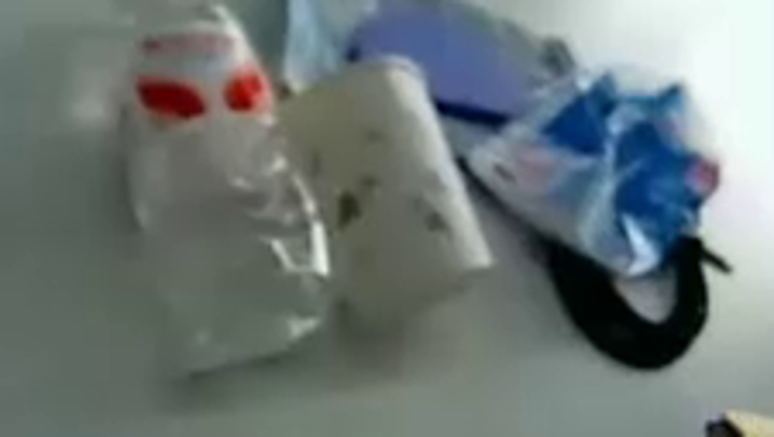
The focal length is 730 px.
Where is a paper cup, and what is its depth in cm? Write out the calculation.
Location: (362, 129)
Edges: (338, 73), (425, 305)
Span in pixels = √((425 − 338)² + (305 − 73)²) = 248 px
True span ≈ 8.5 cm
Depth = focal length × true span / span in pixels = 730 × 8.5 / 248 = 25.0 cm
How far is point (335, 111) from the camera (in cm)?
25.4
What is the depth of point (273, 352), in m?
0.242
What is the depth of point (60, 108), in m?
0.282
